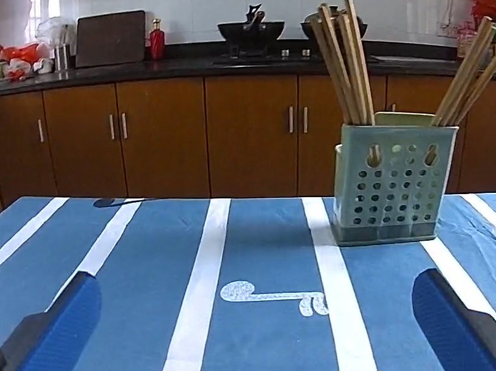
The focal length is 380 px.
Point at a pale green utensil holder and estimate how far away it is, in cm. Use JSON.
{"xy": [391, 201], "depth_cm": 40.9}
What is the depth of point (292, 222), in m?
0.483
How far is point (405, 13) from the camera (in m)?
1.916
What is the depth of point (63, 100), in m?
1.497
